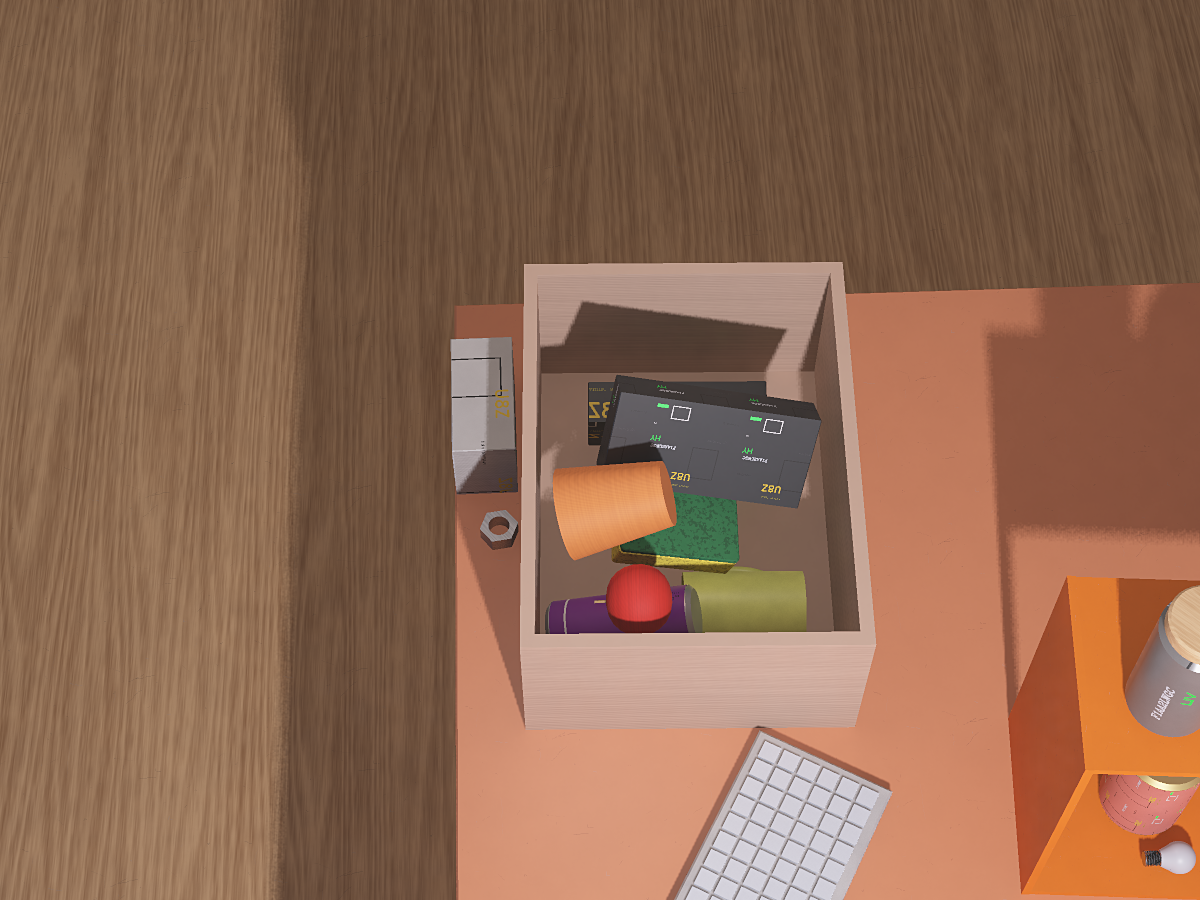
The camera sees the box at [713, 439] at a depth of 6.0ft.
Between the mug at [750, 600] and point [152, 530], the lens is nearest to the mug at [750, 600].
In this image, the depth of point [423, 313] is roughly 9.7ft.
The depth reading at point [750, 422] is 6.0ft.
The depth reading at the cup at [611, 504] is 5.8ft.
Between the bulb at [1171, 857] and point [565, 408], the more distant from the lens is point [565, 408].
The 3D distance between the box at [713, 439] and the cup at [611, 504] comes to 0.4ft.
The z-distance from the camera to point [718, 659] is 5.8ft.
